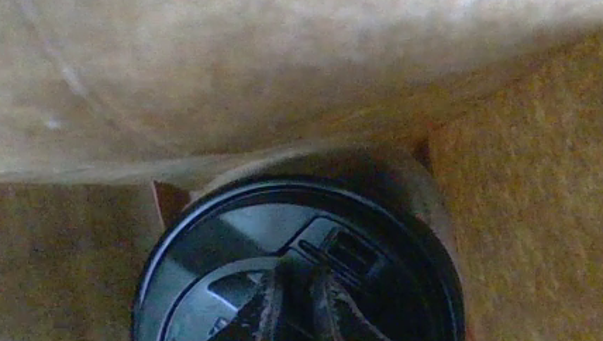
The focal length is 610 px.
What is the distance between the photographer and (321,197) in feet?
0.469

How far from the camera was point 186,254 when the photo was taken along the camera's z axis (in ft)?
0.493

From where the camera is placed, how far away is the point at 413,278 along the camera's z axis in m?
0.143

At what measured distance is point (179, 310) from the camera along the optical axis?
0.153 metres

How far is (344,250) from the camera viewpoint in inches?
5.68

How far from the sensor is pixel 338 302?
117 millimetres

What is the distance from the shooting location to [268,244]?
0.148 meters
